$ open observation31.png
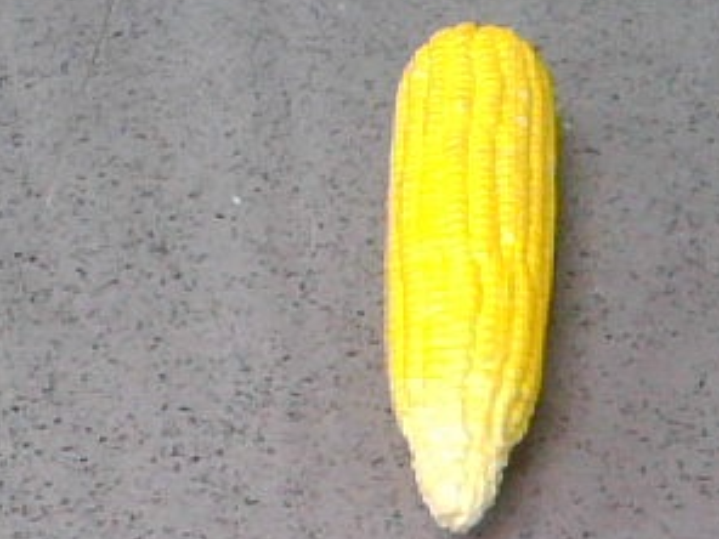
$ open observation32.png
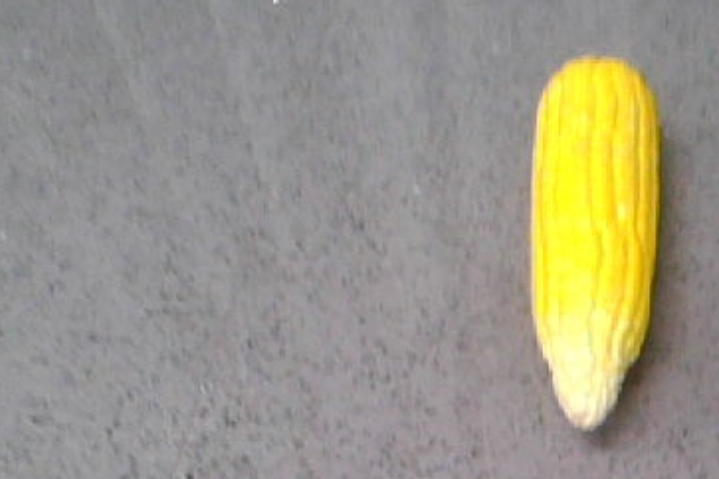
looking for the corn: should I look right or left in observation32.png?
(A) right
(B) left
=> (A) right
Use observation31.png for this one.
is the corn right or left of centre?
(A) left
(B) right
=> (B) right
